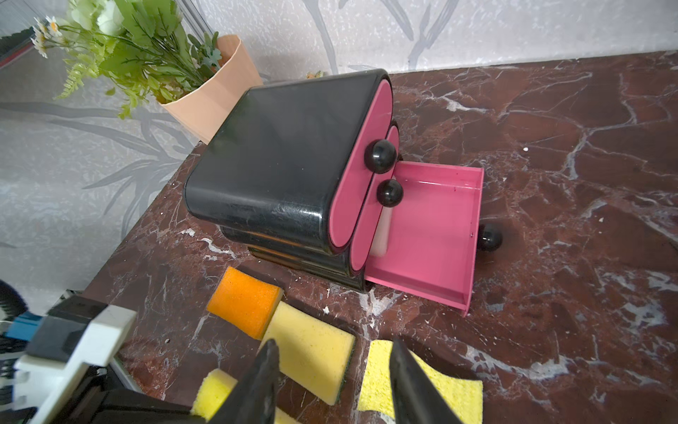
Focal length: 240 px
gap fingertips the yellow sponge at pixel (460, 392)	8.1 inches
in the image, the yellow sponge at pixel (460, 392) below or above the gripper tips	below
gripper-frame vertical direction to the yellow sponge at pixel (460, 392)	down
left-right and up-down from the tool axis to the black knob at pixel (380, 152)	1.7 inches to the right, 1.5 inches up
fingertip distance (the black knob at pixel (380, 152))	6.5 inches
